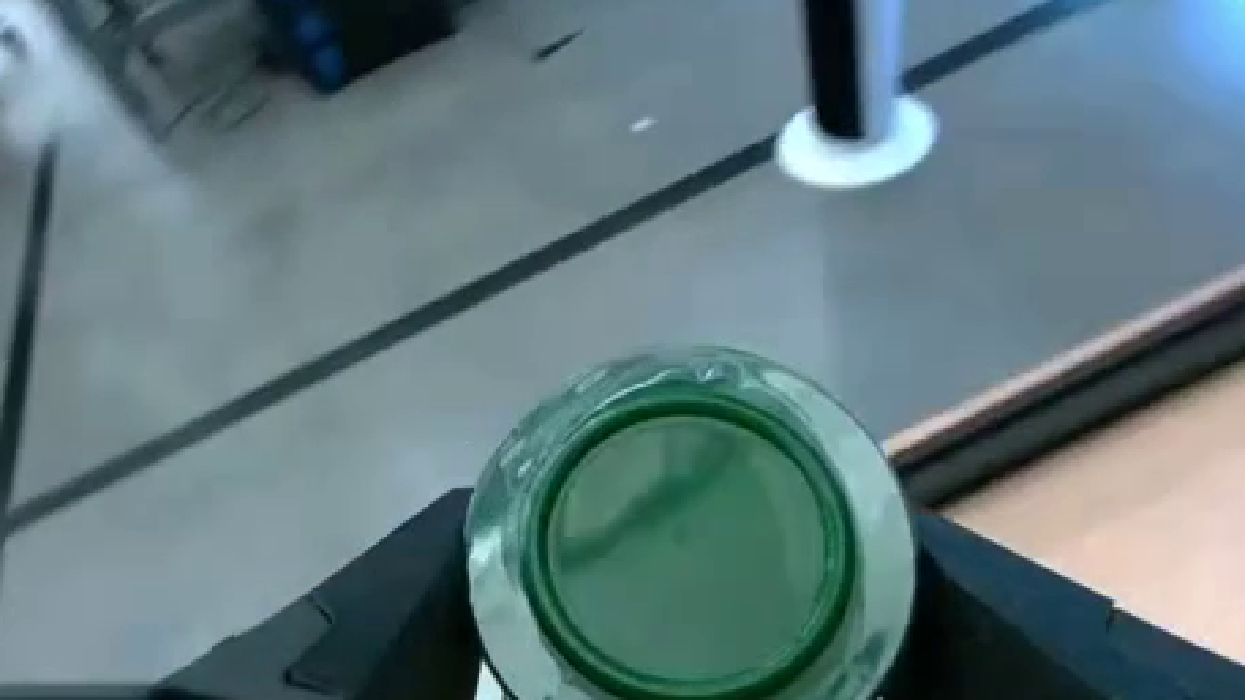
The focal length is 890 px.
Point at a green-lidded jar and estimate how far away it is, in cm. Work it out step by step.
Pixel: (685, 562)
Edge pixels: (466, 561), (914, 604)
Apparent span = sqrt((914 - 466)^2 + (604 - 561)^2) = 450 px
Real span ≈ 4.3 cm
Distance from the camera = focal length * real span / apparent span = 890 * 4.3 / 450 = 8.5 cm
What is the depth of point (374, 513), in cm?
152.4
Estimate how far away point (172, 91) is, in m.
2.977
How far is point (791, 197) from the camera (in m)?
1.723
